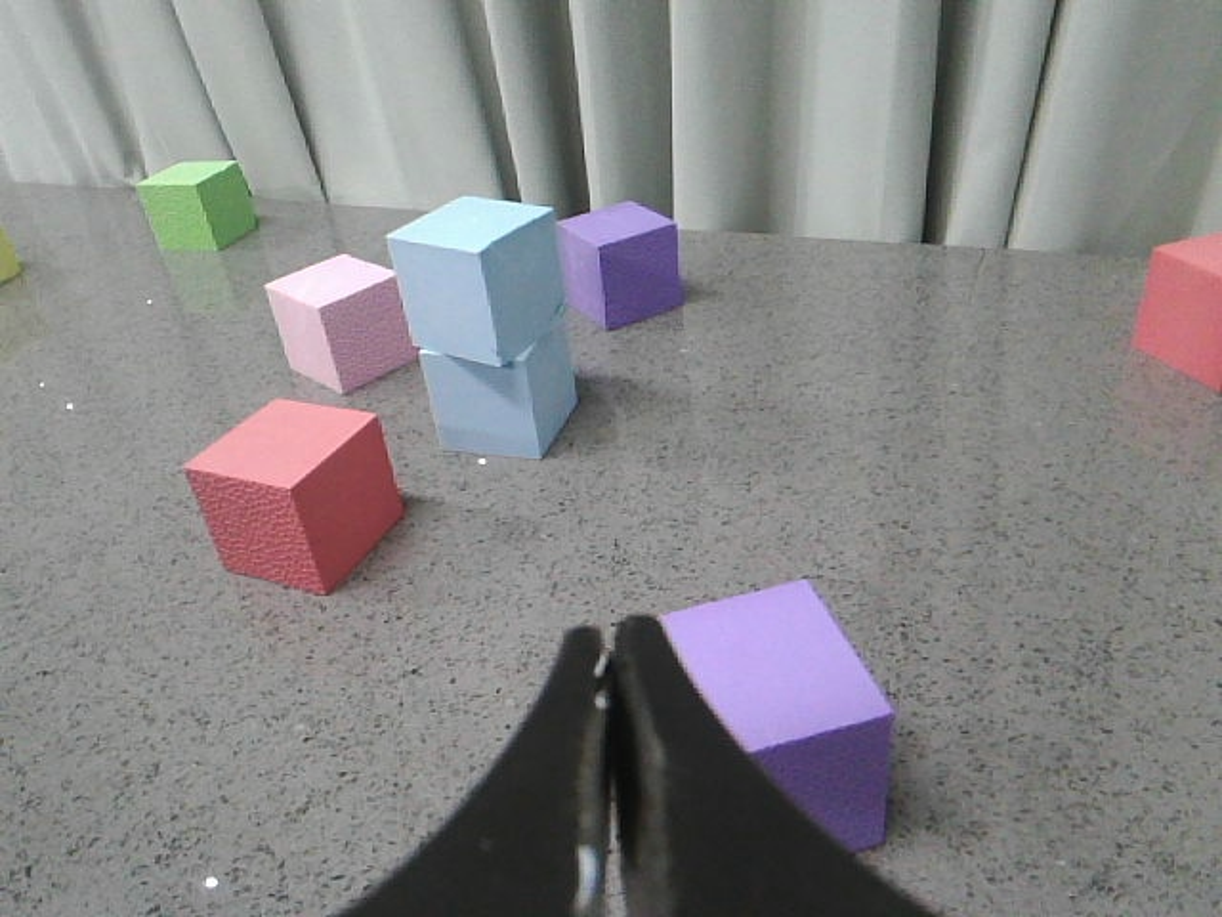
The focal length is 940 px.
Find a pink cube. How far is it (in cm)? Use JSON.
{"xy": [337, 310], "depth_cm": 55.9}
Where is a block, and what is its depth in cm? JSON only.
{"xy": [294, 488], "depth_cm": 39.6}
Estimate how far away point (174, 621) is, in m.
0.419
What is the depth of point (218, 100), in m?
0.887
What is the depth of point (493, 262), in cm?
44.0
